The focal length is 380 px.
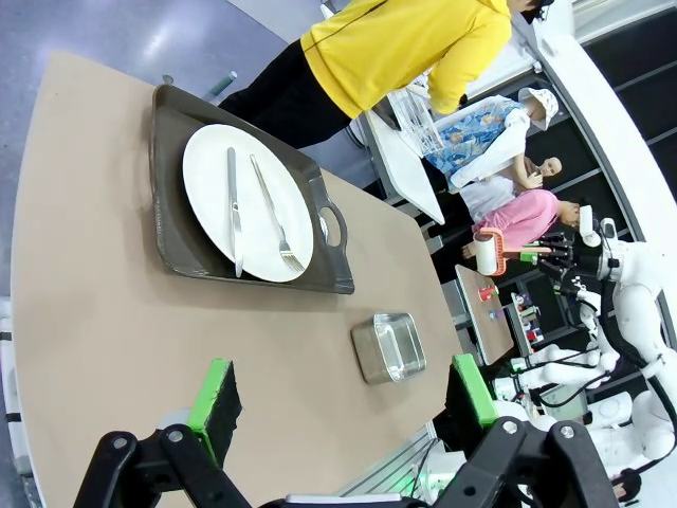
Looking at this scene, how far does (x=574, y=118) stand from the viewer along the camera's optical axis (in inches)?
157.33

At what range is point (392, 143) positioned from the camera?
5.070ft

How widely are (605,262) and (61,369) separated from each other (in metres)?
0.86

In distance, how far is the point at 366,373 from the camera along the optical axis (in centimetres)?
62.9

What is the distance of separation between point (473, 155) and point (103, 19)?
7.167 ft

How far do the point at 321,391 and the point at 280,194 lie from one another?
0.32 metres

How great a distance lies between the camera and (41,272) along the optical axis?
0.27 meters

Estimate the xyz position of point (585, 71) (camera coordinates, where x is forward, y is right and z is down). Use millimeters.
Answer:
(3768, 3165, -2411)

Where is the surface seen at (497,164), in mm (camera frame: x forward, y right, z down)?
(1929, 869, -520)

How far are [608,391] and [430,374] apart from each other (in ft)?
13.56

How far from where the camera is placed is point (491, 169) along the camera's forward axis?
1933mm

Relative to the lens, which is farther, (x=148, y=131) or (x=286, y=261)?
(x=286, y=261)

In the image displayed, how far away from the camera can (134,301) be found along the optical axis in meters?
0.35

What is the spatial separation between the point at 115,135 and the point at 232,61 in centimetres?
224.5

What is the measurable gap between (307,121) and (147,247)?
2.743 ft

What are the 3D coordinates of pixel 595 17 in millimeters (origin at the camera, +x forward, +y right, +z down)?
(3575, 3466, -3271)

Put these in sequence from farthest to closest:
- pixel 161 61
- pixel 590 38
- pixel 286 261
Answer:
pixel 590 38 > pixel 161 61 > pixel 286 261

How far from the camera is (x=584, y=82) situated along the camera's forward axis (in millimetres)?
3784

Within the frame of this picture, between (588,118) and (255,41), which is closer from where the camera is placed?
(255,41)

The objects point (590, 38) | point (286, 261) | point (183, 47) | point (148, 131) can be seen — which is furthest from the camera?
point (590, 38)

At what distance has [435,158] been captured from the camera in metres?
2.21

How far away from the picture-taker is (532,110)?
1958 millimetres

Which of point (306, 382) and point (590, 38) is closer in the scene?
point (306, 382)
